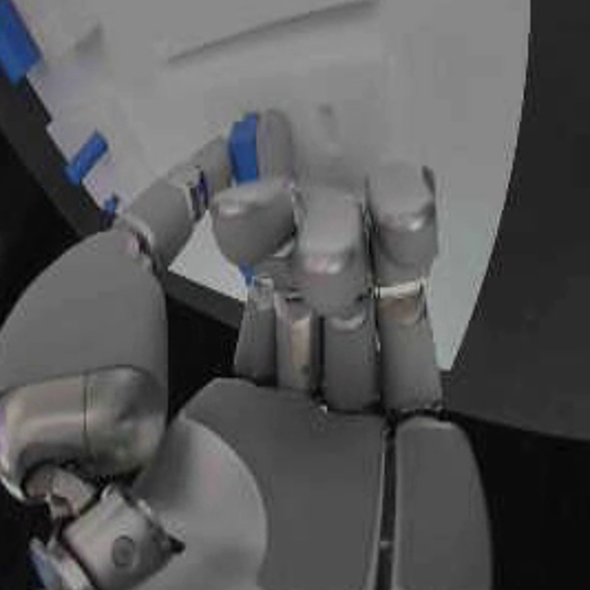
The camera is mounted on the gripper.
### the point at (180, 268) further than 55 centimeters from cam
No.

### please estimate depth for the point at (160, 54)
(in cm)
11.9 centimeters.

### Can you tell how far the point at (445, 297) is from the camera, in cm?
18.5 centimeters.

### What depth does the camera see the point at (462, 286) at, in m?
0.171 meters.

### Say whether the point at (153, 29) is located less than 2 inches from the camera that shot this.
No.

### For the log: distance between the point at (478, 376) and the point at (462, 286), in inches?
4.8 inches.

